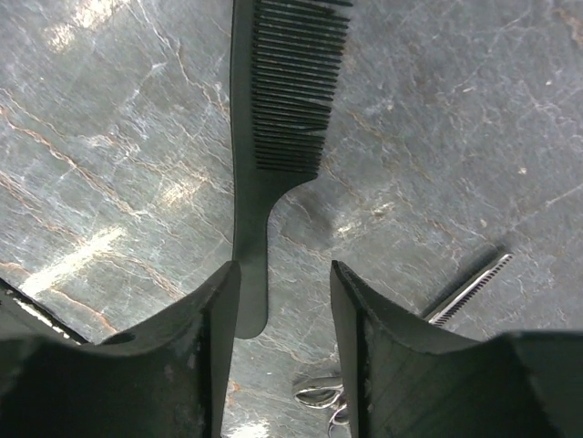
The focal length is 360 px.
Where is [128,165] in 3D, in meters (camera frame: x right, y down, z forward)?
(-0.061, -0.021, 0.135)

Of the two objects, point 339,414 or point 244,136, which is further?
point 339,414

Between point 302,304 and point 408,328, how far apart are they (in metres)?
0.100

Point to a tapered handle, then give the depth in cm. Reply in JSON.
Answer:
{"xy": [251, 246], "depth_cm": 15.5}

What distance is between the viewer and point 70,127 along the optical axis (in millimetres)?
126

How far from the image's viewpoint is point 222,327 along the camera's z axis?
0.328 ft

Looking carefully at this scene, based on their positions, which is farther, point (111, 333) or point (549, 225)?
point (111, 333)

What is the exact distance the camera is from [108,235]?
151 mm

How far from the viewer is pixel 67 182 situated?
0.137 meters

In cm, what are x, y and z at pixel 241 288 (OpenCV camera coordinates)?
(-2.3, 3.2, 16.8)

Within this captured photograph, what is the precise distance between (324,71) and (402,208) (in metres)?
0.065

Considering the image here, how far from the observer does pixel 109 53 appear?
11.4 centimetres

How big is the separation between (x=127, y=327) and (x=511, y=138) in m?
0.193

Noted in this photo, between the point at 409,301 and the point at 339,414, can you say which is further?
the point at 339,414

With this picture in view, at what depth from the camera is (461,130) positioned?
0.133 meters

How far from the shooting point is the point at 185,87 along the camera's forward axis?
0.121 metres

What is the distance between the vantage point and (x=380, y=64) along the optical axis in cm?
12.0

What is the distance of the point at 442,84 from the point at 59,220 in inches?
6.19
